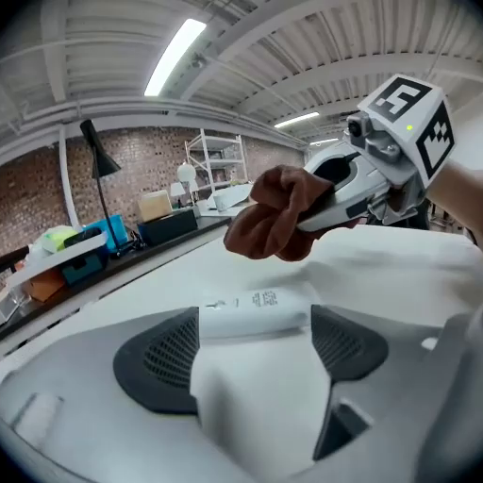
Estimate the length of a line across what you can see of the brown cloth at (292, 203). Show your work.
True size ~ 9.3 cm
Edge pixels: (265, 257), (308, 172)
Size in the image = sqrt((308 - 265)**2 + (257 - 172)**2) = 95 px
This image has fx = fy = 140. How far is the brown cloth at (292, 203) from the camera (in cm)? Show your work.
Depth = focal length * true size / size in the image = 140 * 9.3 / 95 = 13.7 cm
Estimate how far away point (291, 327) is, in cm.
11.8
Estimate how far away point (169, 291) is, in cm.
19.3
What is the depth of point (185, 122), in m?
2.23
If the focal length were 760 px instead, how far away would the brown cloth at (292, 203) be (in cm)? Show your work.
Depth = focal length * true size / size in the image = 760 * 9.3 / 95 = 74.4 cm
